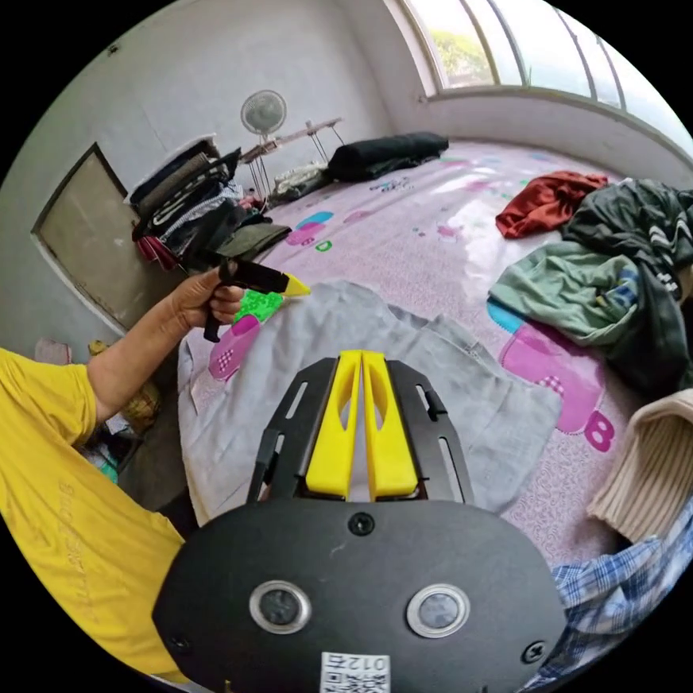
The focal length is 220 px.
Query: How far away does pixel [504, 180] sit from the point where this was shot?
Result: The camera is 0.459 meters from pixel [504, 180].
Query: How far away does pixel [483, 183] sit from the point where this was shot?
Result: The camera is 0.469 meters from pixel [483, 183].
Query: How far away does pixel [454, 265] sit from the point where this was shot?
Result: The camera is 0.299 meters from pixel [454, 265].
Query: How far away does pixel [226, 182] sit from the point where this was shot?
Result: The camera is 0.616 meters from pixel [226, 182].
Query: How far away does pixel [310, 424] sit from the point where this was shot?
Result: The camera is 0.076 meters from pixel [310, 424].
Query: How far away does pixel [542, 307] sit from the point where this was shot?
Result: The camera is 0.194 meters from pixel [542, 307].
